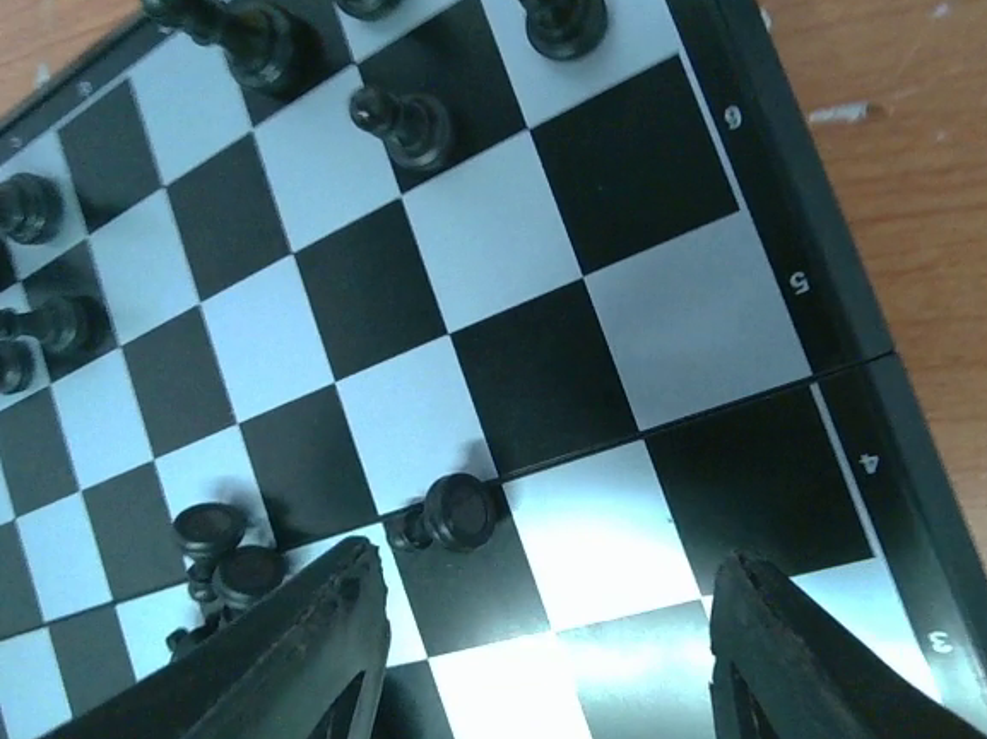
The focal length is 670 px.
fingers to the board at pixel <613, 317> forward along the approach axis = 4.7 centimeters
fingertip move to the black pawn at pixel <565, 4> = right by 0.1 centimeters, up by 7.2 centimeters, forward by 6.3 centimeters
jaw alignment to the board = right by 1.1 centimeters, up by 1.8 centimeters
